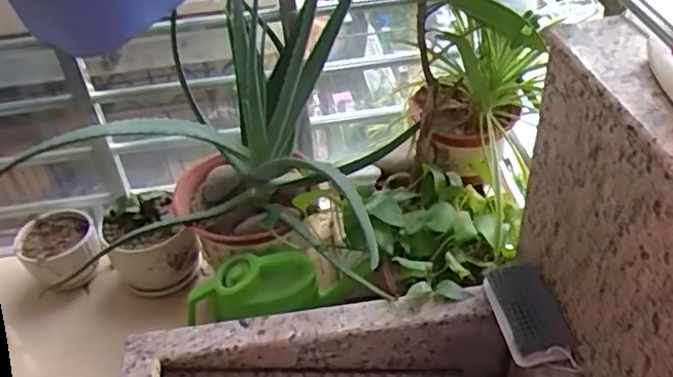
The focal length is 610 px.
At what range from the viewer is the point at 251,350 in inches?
30.57

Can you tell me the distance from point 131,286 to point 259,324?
0.458m

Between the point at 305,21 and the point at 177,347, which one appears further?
the point at 305,21

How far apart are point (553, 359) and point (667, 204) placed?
284 millimetres

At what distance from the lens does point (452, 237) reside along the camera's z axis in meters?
0.892

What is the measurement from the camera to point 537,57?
903mm

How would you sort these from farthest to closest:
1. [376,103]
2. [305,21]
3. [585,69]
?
[376,103], [305,21], [585,69]

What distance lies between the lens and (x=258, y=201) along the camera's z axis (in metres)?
1.052

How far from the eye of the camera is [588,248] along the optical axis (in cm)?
64.8

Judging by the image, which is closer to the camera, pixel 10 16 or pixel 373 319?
pixel 373 319

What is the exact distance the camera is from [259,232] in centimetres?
99.6

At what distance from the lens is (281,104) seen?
3.087ft

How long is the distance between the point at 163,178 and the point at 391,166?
466 millimetres

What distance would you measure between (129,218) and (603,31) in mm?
835

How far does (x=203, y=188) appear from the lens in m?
1.082

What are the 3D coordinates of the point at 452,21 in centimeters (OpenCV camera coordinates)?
(19.1, -27.7, 101.1)

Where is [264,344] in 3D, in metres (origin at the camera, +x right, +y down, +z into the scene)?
(-0.090, 0.197, 0.772)

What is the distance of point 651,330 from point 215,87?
82.5 centimetres

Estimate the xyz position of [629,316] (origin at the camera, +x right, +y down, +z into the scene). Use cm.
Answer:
(27.8, 12.2, 58.2)

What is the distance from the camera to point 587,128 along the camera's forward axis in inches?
24.12

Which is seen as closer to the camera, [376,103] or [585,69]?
[585,69]

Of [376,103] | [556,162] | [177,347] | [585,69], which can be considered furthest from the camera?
[376,103]

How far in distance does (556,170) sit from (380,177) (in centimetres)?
47.6
